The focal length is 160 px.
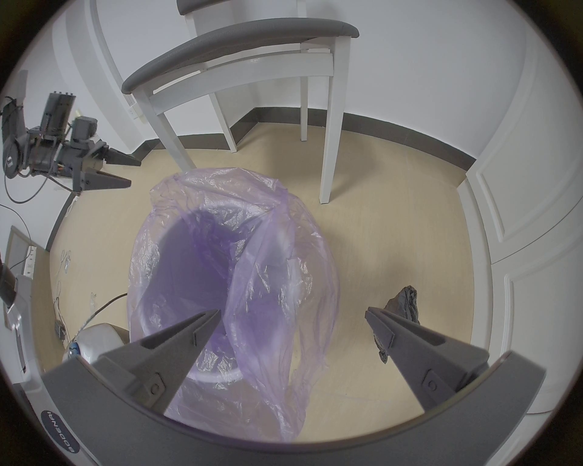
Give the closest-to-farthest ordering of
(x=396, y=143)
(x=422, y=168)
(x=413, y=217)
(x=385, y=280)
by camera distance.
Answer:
(x=385, y=280) < (x=413, y=217) < (x=422, y=168) < (x=396, y=143)

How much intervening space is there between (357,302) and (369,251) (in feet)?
0.460

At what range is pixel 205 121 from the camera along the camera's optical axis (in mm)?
557

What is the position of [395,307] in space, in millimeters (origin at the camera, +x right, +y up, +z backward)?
(171, -121, -214)

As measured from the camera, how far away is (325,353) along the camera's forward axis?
12.00 inches

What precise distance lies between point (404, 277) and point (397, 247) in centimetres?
8.9

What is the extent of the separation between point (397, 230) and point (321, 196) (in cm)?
25.9

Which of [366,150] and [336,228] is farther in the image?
[366,150]

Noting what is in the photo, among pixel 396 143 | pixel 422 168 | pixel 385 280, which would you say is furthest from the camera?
pixel 396 143

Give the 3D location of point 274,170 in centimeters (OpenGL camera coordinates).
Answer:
(-6.2, 24.0, -57.5)

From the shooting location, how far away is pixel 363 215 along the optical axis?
458 millimetres

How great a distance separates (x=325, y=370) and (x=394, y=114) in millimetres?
957

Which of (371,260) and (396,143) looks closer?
(371,260)

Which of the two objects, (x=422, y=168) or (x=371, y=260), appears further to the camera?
(x=422, y=168)

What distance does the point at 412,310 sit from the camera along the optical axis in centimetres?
19.1

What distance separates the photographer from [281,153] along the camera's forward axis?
24.49 inches

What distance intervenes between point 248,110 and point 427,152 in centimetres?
93.6

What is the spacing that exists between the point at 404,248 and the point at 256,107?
0.937m

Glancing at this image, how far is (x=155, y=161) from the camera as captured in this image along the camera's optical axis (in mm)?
760

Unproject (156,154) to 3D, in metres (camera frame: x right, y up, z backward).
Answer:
(-0.925, 0.545, -0.804)

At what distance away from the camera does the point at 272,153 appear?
0.629 meters

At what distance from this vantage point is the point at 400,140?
0.599 m

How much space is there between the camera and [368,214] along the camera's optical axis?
1.501ft
